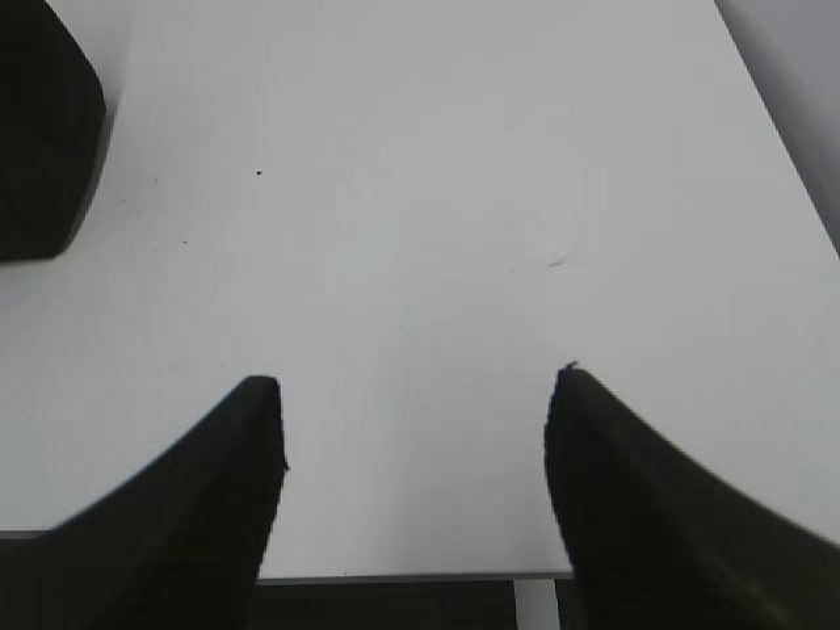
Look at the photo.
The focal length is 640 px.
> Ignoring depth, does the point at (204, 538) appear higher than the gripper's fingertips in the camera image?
No.
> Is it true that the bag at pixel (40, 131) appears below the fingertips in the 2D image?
No.
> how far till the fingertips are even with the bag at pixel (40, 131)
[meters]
Approximately 0.309 m.
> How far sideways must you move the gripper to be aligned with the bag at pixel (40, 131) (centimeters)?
Roughly 22.5 cm left.
